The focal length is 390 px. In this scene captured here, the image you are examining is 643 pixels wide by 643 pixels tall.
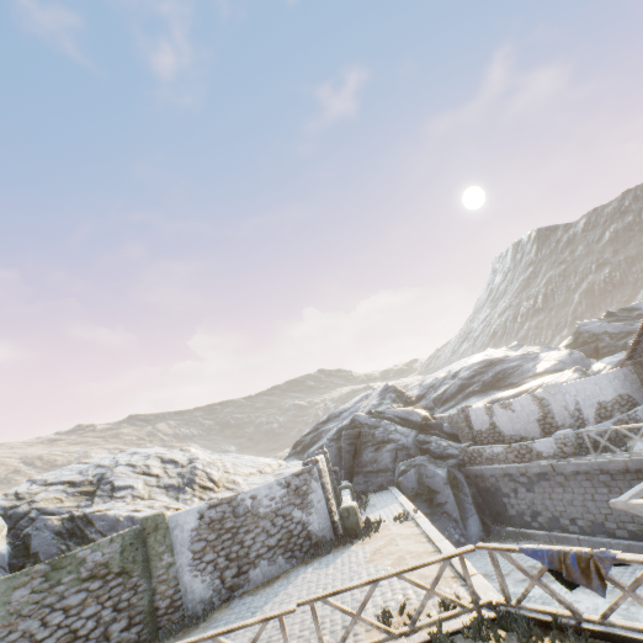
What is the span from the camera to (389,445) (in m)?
23.1

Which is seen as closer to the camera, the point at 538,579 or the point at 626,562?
the point at 626,562

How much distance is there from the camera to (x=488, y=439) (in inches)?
826

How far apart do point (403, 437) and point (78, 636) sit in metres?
17.2

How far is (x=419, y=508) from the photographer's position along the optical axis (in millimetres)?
19999

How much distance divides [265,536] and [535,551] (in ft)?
32.0

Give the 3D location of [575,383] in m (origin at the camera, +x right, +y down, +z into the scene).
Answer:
(11.98, 3.01, 17.55)

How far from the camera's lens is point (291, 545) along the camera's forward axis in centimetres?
1371

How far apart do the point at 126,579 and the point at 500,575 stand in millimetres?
10084

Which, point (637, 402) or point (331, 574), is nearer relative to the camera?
point (331, 574)

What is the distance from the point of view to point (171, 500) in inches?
719

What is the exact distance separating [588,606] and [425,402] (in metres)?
20.9

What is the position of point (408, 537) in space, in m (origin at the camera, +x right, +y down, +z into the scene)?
(2.92, 7.24, 12.58)

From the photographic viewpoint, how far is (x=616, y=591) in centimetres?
1145

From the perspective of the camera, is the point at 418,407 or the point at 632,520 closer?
the point at 632,520

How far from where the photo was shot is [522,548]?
6365 millimetres

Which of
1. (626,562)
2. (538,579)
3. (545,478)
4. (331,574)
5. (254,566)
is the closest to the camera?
(626,562)

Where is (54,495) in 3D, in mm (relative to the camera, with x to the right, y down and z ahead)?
(-11779, 7877, 18105)

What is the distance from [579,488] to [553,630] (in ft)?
40.5

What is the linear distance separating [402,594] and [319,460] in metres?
7.08

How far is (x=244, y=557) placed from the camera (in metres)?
12.8

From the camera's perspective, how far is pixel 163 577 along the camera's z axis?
1145cm

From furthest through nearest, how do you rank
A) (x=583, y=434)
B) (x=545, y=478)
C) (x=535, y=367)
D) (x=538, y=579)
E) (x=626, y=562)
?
(x=535, y=367), (x=545, y=478), (x=583, y=434), (x=538, y=579), (x=626, y=562)
